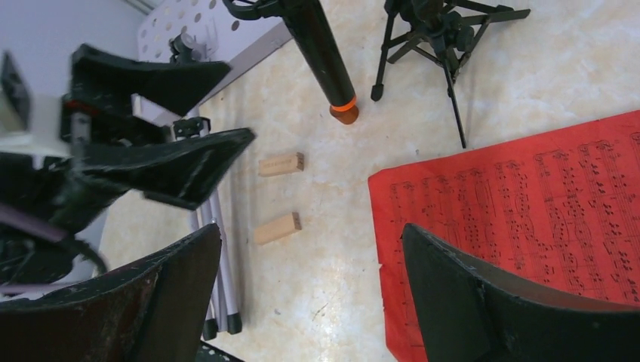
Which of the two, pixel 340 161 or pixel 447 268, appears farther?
pixel 340 161

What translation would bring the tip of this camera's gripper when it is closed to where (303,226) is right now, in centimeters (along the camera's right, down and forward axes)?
(-1.9, 3.9, 30.2)

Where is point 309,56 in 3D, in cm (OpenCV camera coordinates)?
(-1.1, -12.2, 31.6)

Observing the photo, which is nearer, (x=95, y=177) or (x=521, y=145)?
(x=95, y=177)

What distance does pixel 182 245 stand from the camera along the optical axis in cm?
10.9

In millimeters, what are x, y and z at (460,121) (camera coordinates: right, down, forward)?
(146, -65, 339)

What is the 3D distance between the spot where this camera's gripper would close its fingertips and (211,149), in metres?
0.14

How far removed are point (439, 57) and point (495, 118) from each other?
0.10 m

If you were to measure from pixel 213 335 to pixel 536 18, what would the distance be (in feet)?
1.80

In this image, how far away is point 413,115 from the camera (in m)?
0.40

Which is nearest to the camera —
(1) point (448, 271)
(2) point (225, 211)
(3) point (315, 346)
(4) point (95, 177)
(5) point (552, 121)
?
(1) point (448, 271)

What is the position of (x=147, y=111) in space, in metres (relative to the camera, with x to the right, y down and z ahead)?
(-0.362, -0.149, 0.680)

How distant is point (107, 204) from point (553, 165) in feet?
1.35

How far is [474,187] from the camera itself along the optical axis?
1.112ft

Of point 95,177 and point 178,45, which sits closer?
point 95,177

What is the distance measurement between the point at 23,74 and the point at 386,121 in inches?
30.45

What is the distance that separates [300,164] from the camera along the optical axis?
0.47 m

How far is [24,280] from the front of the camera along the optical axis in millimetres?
298

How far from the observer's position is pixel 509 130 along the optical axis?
335 millimetres

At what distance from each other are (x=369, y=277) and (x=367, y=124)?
194 millimetres

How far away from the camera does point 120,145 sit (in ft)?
0.90

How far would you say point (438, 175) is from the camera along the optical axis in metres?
0.36

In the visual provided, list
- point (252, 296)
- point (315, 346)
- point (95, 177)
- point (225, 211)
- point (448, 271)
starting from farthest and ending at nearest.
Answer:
1. point (225, 211)
2. point (252, 296)
3. point (315, 346)
4. point (95, 177)
5. point (448, 271)

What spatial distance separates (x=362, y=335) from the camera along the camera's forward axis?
37.3cm

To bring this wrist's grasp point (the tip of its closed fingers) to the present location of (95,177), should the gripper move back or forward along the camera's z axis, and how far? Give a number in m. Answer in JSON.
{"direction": "forward", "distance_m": 0.063}

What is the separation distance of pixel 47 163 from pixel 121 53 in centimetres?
71.8

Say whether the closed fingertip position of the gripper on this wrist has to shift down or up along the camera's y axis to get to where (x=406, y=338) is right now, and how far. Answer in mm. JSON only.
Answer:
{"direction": "down", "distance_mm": 143}
